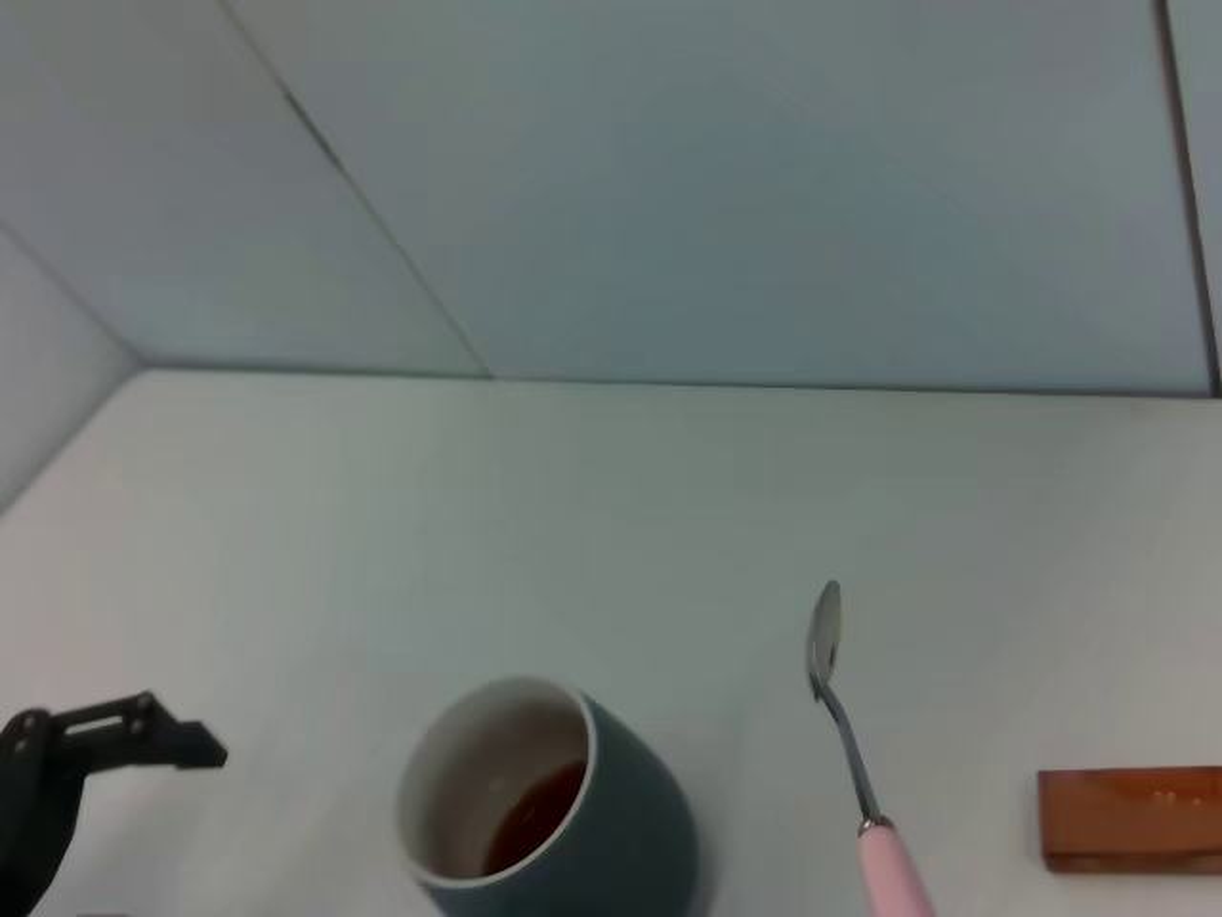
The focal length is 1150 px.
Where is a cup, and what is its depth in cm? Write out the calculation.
Position in the image: (617, 858)
Edge pixels: (400, 797), (682, 797)
Span in the image = 682 − 400 = 282 px
True span ≈ 10.1 cm
Depth = focal length × true span ÷ span in the image = 1150 × 10.1 ÷ 282 = 41.2 cm
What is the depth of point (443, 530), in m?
0.631
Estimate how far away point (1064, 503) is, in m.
0.472
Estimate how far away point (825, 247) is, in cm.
49.9
